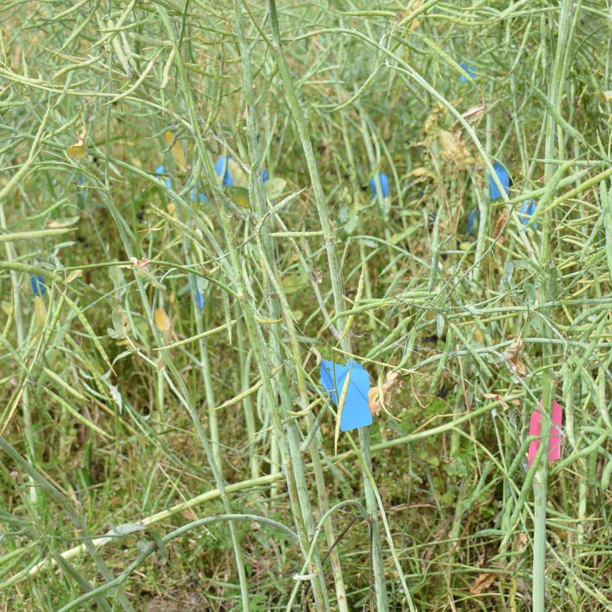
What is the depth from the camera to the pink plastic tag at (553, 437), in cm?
95.9
